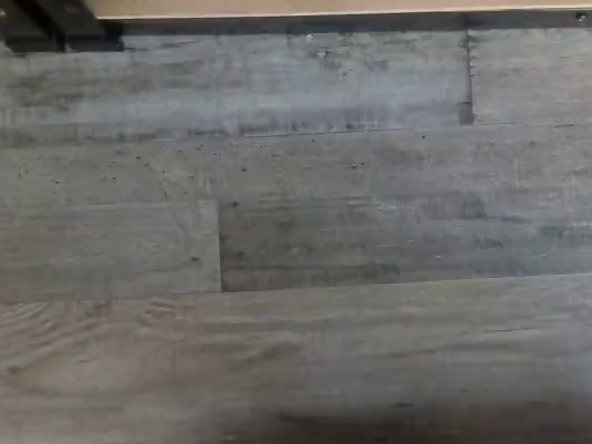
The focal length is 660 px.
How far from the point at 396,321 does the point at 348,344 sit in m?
0.049

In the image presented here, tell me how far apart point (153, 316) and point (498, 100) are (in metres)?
0.376

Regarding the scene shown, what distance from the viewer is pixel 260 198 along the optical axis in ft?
2.021

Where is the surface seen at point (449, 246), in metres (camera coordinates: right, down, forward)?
(0.142, 0.022, 0.617)

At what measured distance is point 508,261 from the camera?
61.7 centimetres

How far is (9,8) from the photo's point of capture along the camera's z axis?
521 millimetres

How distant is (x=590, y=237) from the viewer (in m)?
0.622

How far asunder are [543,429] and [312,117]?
0.353m

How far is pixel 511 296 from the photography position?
0.615 meters

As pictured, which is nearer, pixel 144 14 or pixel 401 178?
pixel 144 14

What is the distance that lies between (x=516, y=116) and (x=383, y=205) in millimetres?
149

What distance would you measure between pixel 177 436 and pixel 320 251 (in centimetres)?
21.1

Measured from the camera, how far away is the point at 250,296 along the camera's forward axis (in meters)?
0.610

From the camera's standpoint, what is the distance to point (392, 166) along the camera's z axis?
2.039ft

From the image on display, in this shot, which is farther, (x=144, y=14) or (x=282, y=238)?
(x=282, y=238)

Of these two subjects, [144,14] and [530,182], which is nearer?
[144,14]

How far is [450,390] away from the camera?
1.995 ft

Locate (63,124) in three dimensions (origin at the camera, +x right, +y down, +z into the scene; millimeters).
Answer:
(-215, -90, 618)

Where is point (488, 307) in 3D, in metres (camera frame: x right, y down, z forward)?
(0.176, 0.078, 0.614)

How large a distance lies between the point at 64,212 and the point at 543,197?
441mm

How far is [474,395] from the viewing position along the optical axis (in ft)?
1.996
